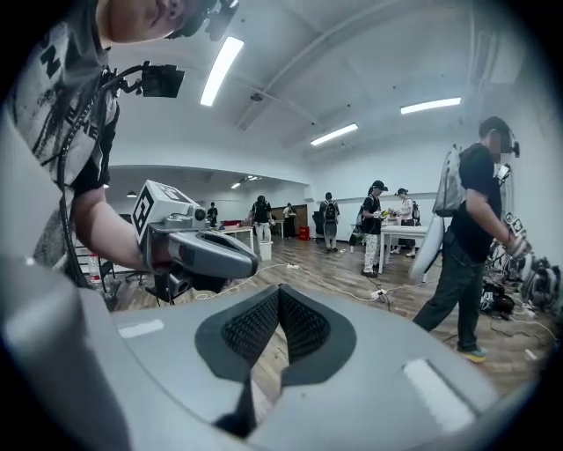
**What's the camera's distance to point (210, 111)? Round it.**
236 centimetres

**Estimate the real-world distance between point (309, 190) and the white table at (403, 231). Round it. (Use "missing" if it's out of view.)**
384 centimetres

